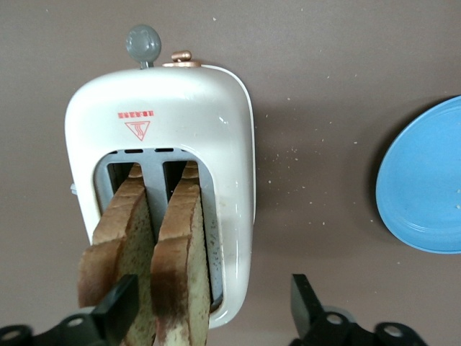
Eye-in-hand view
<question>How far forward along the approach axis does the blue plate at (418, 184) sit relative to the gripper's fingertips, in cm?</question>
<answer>approx. 18.3 centimetres</answer>
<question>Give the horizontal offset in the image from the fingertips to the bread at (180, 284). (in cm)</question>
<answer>left: 1.7 centimetres</answer>
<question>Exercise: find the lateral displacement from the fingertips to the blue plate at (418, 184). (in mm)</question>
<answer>right: 241 millimetres</answer>
